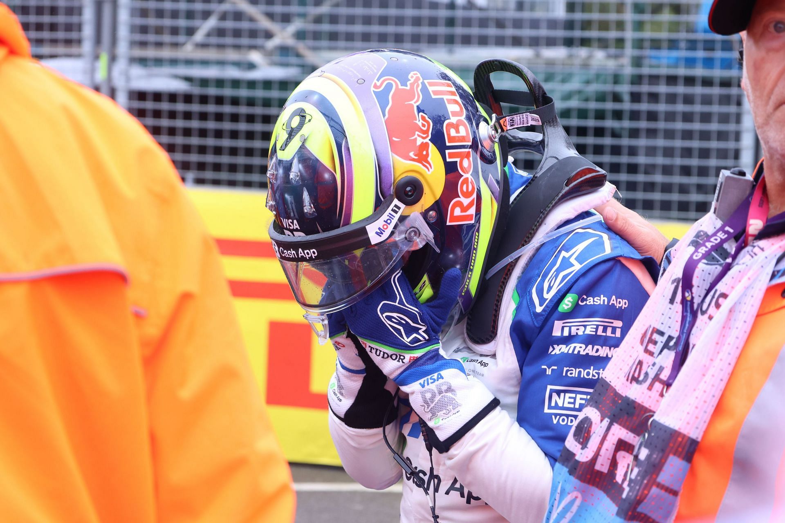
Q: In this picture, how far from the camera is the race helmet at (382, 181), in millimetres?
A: 1323
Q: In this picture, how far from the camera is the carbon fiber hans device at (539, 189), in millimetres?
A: 1363
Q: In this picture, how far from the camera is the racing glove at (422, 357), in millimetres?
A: 1314
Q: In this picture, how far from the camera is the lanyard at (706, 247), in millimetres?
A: 1148
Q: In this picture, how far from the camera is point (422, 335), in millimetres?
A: 1317
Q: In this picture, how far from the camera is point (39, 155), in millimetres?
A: 919
